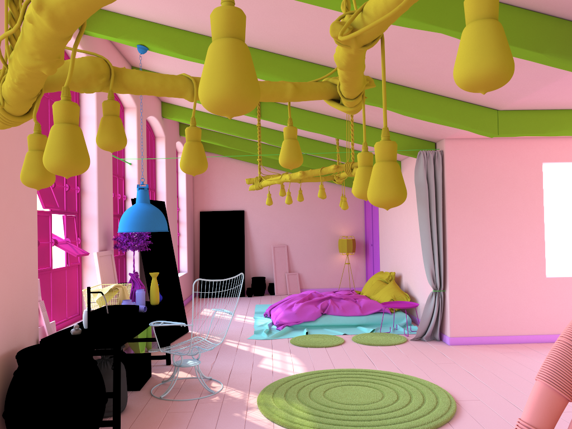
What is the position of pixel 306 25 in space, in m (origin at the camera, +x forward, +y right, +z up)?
(4.42, 0.18, 1.74)

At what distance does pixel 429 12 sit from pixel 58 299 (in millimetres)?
4368

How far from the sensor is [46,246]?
4.85m

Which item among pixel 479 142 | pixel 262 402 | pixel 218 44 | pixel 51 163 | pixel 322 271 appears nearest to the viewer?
pixel 218 44

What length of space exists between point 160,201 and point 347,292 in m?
4.10

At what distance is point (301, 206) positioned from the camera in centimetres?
1301

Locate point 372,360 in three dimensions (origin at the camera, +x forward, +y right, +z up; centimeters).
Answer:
(632, 111, -178)

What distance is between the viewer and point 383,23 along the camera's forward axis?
1171 millimetres

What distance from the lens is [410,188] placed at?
8811mm

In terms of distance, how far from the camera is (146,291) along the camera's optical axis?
787 centimetres

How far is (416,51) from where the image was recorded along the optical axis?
14.4 ft

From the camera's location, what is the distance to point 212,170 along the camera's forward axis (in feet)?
42.5

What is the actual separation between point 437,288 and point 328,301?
211cm

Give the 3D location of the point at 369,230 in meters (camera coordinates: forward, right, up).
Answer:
(12.55, 2.12, -0.27)

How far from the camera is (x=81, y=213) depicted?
5717 mm

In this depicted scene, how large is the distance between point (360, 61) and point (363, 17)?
204 mm

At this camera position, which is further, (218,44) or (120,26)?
(120,26)

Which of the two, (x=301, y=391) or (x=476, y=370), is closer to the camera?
(x=301, y=391)

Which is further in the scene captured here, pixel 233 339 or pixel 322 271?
pixel 322 271

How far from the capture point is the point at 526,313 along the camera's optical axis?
7050 millimetres

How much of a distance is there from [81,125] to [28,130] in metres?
1.71

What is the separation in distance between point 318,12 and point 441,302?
4.63 m

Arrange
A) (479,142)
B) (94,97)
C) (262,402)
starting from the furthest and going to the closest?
(479,142) → (94,97) → (262,402)
